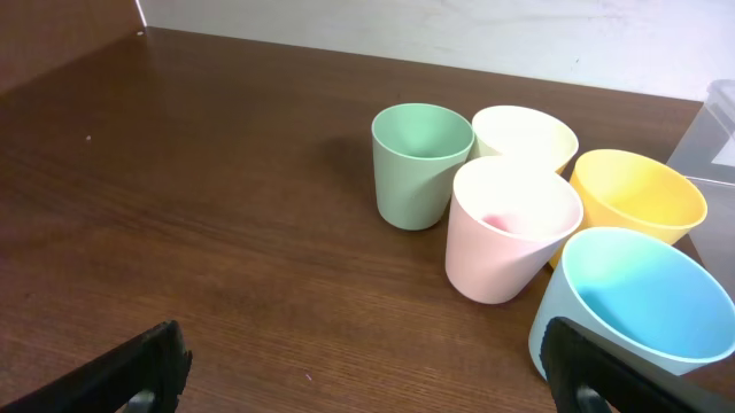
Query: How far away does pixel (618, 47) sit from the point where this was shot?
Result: It's about 50.3 centimeters away.
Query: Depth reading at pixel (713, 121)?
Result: Looks like 31.9 centimeters.
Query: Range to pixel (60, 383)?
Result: Close to 6.3 centimeters.
